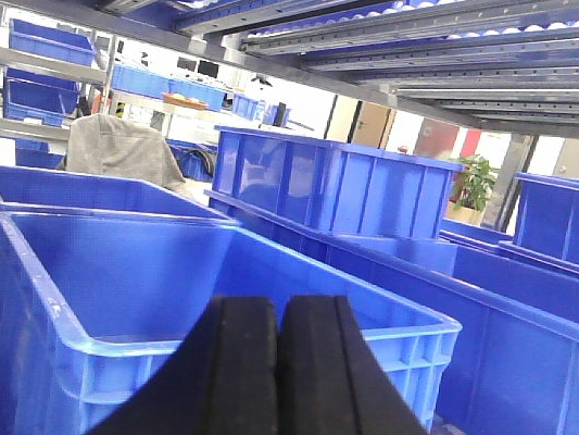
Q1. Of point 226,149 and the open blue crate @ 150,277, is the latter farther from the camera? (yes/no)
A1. No

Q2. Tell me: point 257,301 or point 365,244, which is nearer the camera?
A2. Point 257,301

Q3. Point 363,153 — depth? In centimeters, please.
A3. 92.0cm

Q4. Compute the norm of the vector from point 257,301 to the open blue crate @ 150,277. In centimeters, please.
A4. 63.4cm

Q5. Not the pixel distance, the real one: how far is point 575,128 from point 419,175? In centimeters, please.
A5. 60.4cm

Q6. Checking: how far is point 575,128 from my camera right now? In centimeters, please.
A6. 136.4cm

